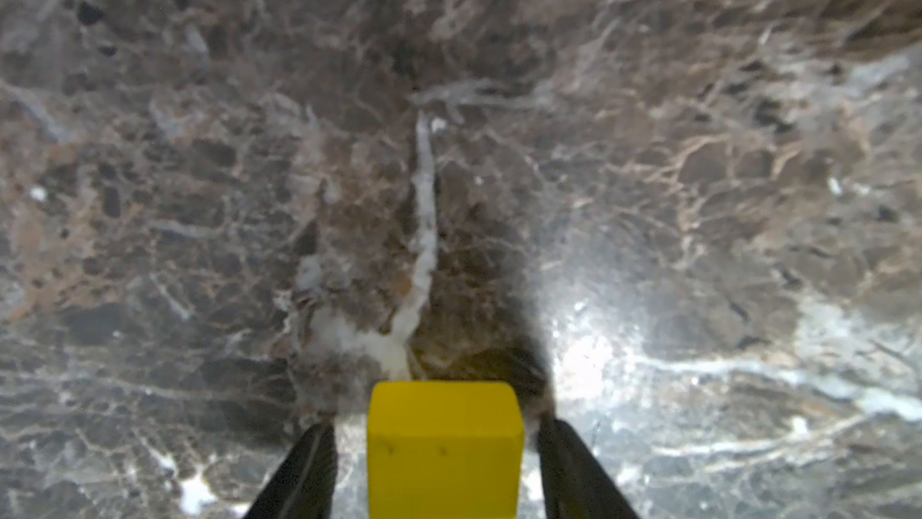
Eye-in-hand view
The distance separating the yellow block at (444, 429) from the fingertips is 2 centimeters.
